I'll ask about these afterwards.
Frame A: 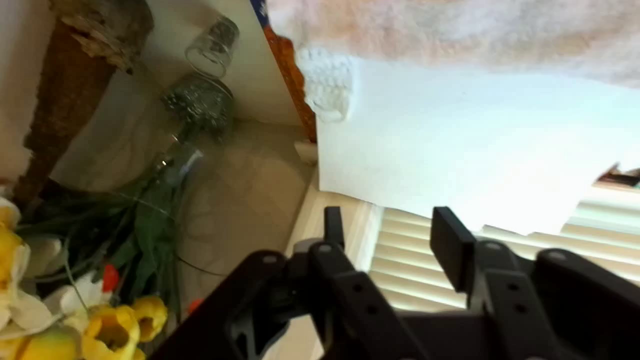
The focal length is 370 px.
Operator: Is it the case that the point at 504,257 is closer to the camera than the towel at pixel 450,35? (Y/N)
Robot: Y
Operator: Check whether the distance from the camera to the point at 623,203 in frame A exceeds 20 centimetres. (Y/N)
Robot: Y
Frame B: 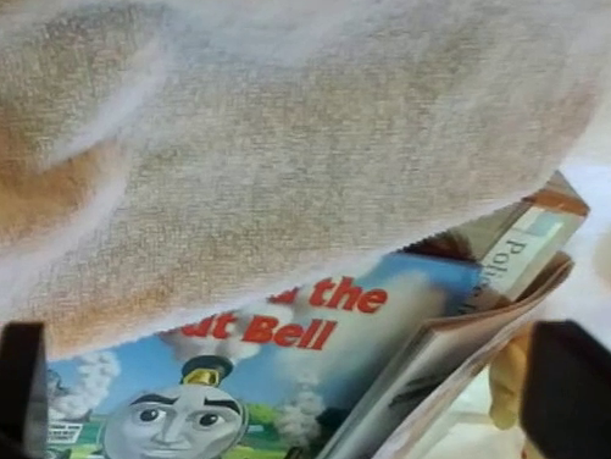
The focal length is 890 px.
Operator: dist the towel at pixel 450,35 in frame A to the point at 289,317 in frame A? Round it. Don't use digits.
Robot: Twenty-one centimetres
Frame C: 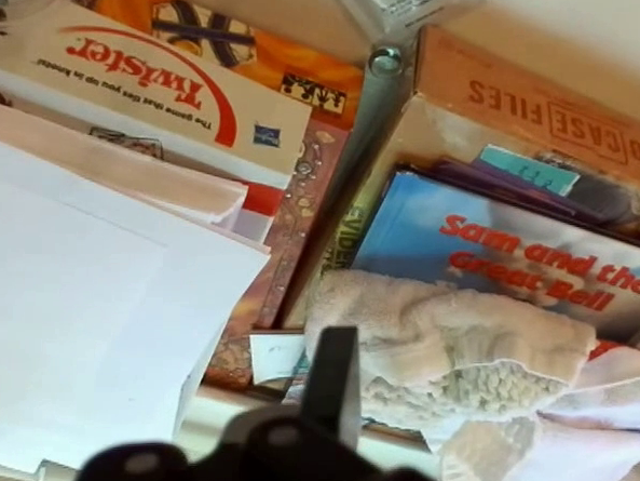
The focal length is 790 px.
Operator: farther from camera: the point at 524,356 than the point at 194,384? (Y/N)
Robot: N
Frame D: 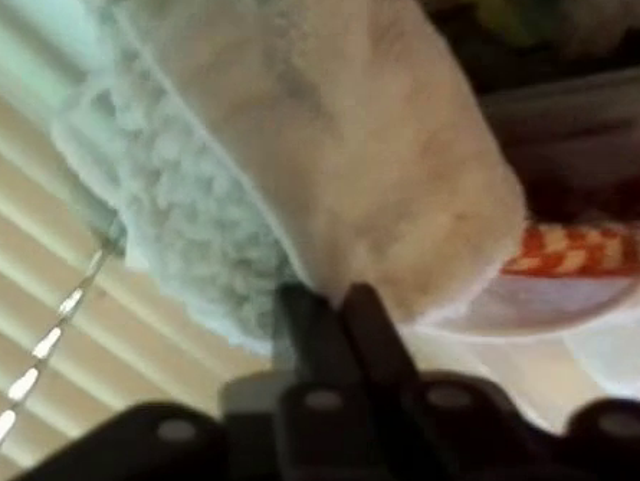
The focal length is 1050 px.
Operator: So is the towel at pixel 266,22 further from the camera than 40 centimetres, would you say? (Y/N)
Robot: N
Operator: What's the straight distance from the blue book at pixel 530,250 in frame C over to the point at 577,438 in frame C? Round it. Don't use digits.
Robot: Sixteen centimetres
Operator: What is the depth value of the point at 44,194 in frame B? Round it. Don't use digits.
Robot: Twenty-six centimetres
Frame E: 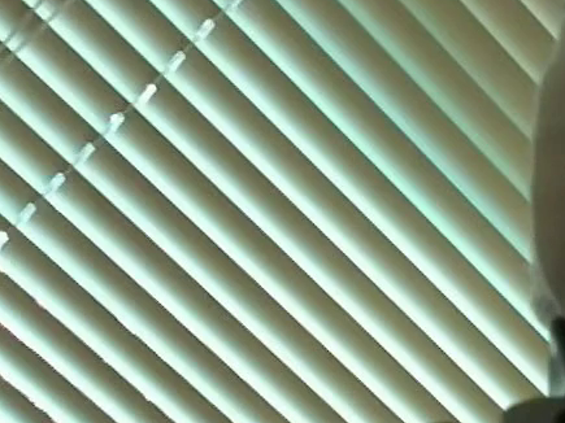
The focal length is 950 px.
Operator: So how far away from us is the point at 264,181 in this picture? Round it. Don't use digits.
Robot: Forty-four centimetres
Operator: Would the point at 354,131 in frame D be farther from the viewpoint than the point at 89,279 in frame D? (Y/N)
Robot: N
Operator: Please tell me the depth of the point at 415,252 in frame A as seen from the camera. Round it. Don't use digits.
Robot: Forty-eight centimetres
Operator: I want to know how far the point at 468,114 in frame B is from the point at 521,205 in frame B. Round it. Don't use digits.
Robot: Six centimetres
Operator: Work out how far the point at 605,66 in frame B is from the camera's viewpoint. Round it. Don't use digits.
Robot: Thirty-four centimetres
